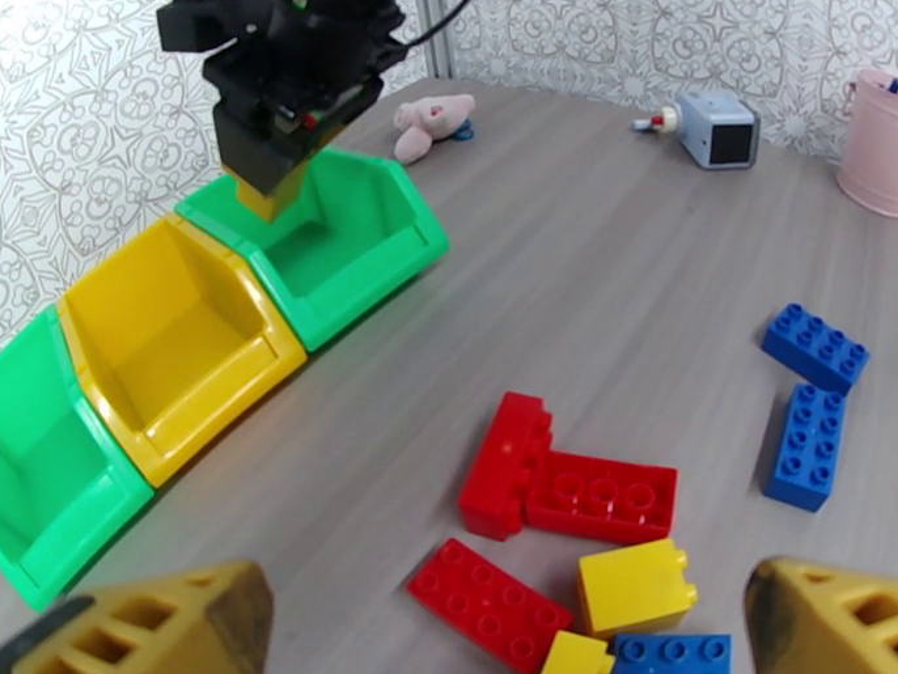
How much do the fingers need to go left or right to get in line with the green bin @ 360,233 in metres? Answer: Left 0.106 m.
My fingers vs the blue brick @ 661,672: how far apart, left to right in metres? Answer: Right 0.060 m.
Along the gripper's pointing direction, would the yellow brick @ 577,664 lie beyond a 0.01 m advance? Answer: Yes.
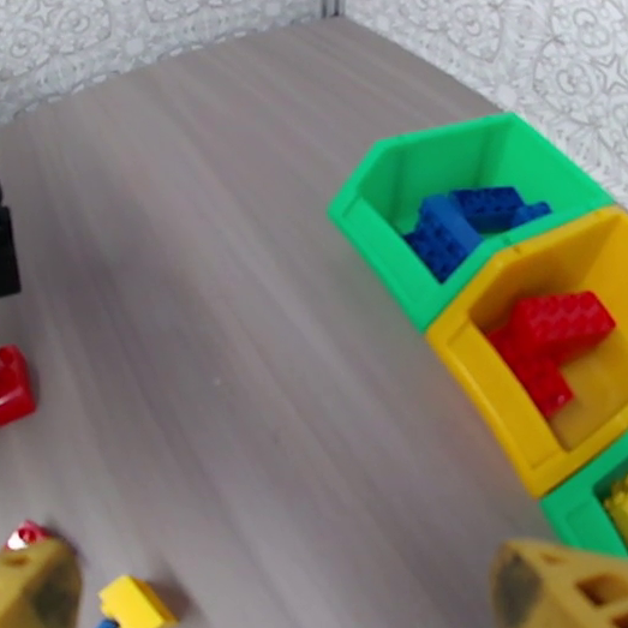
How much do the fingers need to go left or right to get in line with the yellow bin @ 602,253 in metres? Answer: Right 0.235 m.
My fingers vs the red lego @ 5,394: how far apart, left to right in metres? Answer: Left 0.186 m.
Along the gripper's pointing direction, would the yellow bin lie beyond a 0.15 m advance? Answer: Yes.
